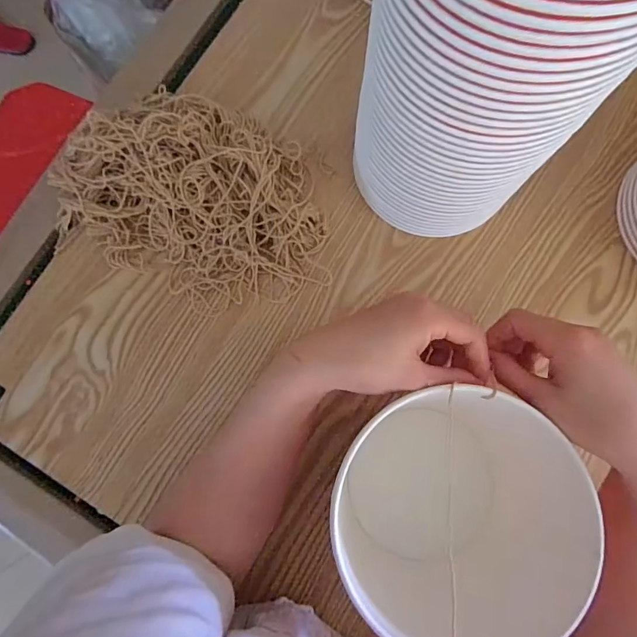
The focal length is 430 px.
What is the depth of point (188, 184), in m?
0.380
